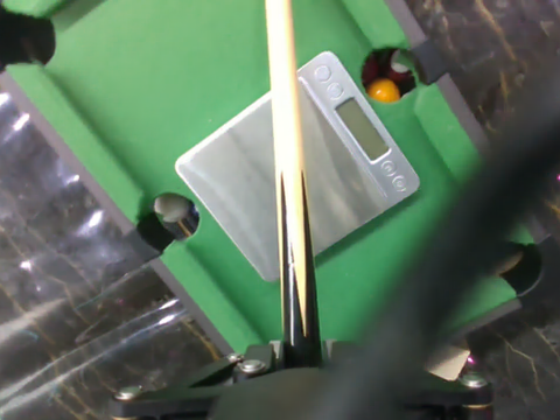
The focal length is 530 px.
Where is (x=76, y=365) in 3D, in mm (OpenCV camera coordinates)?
(-180, 138, 484)

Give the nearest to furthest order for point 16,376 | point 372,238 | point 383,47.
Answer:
point 383,47 → point 372,238 → point 16,376

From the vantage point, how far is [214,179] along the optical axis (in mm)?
343

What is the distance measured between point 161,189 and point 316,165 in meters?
0.11

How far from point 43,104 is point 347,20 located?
7.70 inches

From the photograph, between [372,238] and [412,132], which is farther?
[372,238]

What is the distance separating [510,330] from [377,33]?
0.27 m

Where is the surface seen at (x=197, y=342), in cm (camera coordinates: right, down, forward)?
(-7.1, 11.4, 46.1)

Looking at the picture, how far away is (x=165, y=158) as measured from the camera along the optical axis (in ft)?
1.17

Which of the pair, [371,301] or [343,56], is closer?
[343,56]

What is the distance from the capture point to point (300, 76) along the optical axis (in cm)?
31.8

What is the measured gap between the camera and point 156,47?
336 millimetres

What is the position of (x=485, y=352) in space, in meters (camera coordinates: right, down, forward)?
(0.169, 0.117, 0.426)

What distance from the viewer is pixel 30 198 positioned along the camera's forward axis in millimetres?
439

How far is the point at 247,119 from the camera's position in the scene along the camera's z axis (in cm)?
32.8

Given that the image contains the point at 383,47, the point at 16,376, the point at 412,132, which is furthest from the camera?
the point at 16,376

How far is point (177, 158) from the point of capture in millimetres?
355

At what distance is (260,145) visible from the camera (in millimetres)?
332

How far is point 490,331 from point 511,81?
19.9 cm

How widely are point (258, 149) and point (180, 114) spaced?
58mm

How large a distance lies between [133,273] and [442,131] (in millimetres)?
277

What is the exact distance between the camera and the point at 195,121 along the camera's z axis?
34.7cm
